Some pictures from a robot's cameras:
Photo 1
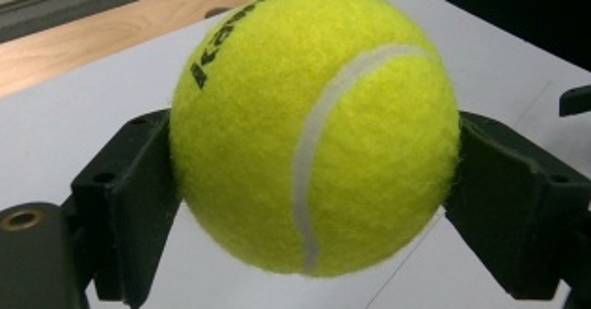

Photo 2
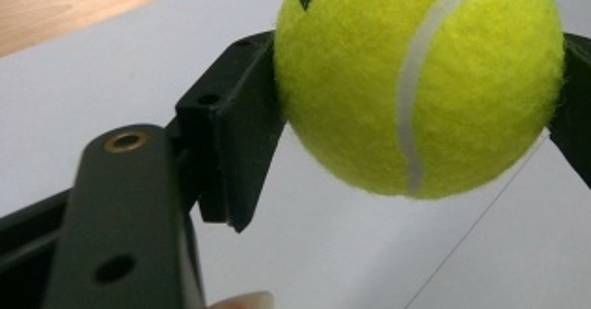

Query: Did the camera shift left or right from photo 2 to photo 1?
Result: Right.
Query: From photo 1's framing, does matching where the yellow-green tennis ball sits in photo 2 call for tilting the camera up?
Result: No.
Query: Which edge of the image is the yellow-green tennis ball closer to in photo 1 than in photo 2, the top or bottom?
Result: Bottom.
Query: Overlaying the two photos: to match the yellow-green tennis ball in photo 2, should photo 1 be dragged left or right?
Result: Right.
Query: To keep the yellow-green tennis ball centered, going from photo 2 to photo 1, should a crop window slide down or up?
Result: Down.
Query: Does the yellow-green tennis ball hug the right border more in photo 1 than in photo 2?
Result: No.
